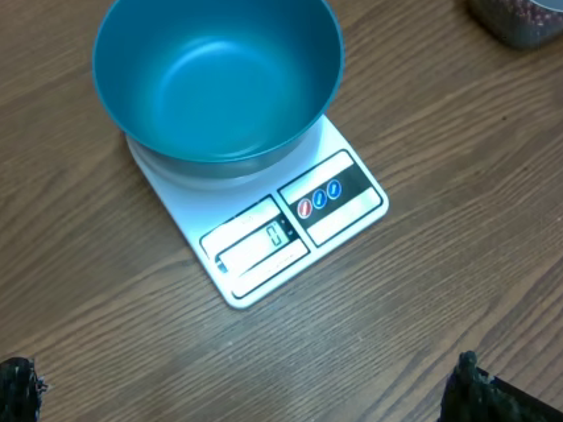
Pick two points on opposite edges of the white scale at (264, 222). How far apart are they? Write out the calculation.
Actual span ≈ 15.0 cm
Opposite edges: (180, 228), (334, 125)
Apparent span = √((334 − 180)² + (228 − 125)²) = 185 px
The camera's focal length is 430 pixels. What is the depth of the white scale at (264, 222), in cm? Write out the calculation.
Depth = focal length × actual span / apparent span = 430 × 15.0 / 185 = 34.9 cm
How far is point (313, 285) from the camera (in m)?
0.34
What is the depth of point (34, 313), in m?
0.33
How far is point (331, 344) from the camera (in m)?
0.32
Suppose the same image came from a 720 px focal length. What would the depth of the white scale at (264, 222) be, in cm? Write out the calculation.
Depth = focal length × actual span / apparent span = 720 × 15.0 / 185 = 58.4 cm
